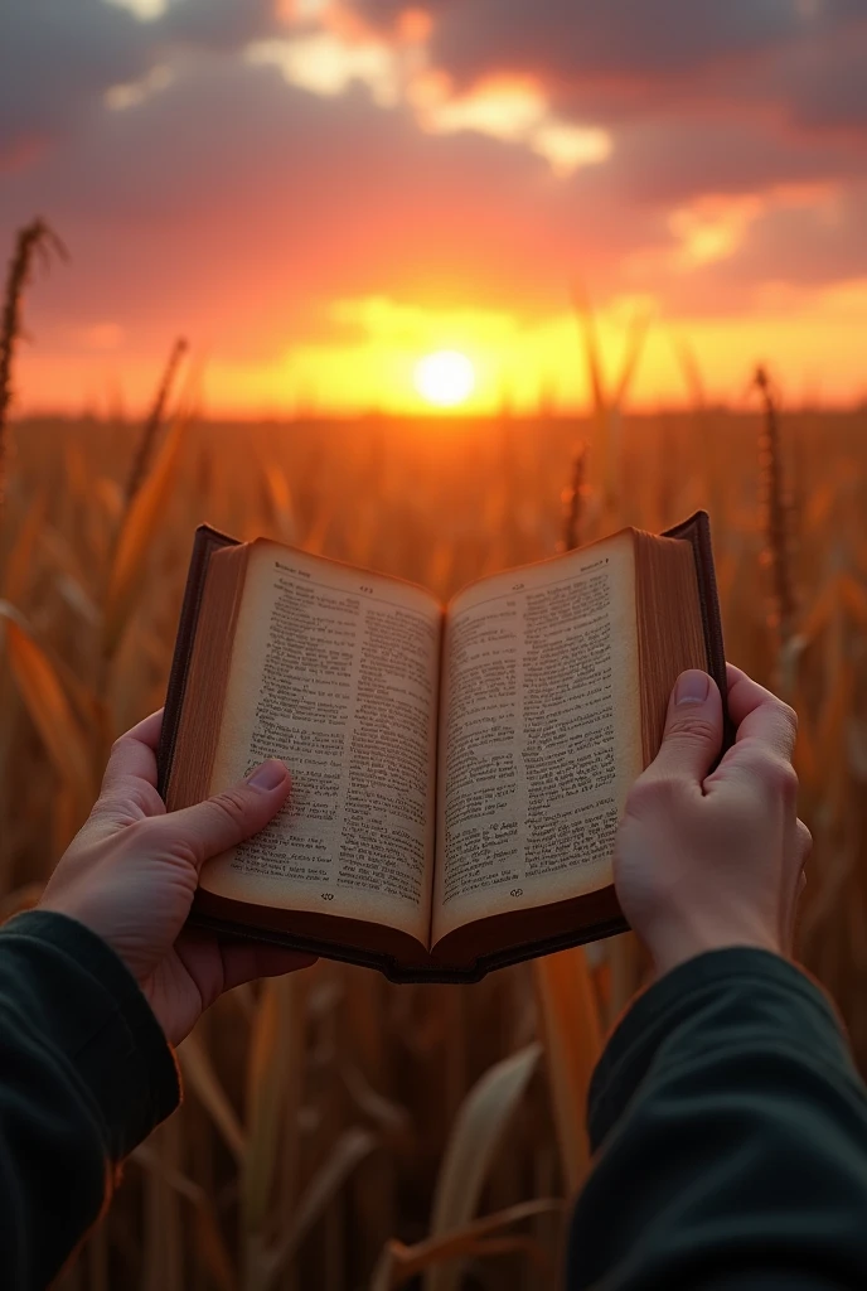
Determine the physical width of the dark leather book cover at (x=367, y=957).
235 mm
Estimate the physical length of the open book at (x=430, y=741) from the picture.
237 mm
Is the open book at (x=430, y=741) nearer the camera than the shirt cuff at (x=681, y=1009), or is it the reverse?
The shirt cuff
